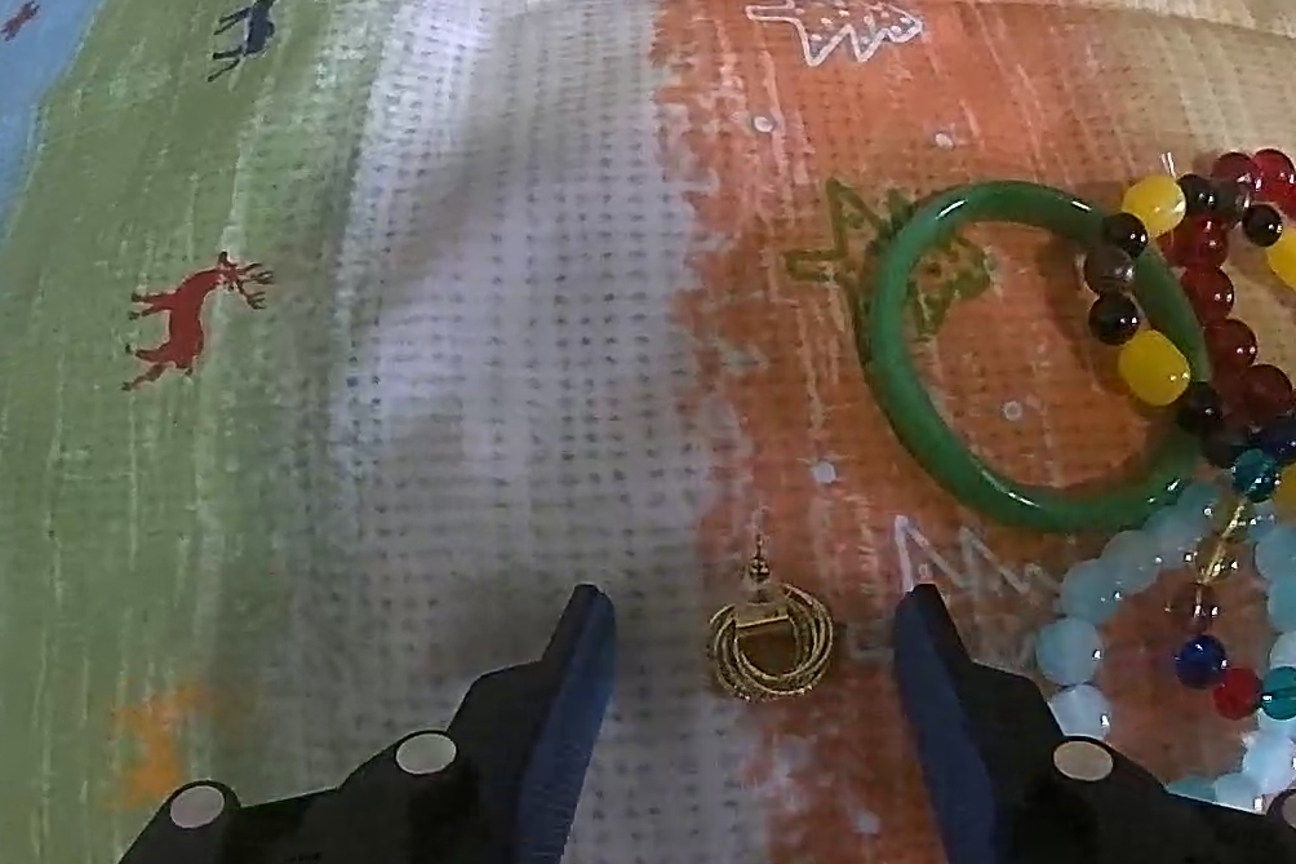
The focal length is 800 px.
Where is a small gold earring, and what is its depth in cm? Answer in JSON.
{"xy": [772, 610], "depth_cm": 12.3}
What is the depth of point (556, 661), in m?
0.10
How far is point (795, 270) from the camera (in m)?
0.14
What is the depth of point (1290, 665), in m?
0.12
